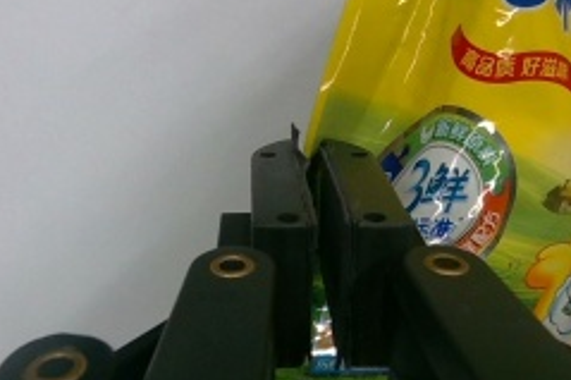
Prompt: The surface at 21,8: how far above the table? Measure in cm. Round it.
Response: 0 centimetres.

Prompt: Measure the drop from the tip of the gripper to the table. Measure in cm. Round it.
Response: 10 centimetres.

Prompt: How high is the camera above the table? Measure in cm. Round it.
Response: 20 centimetres.

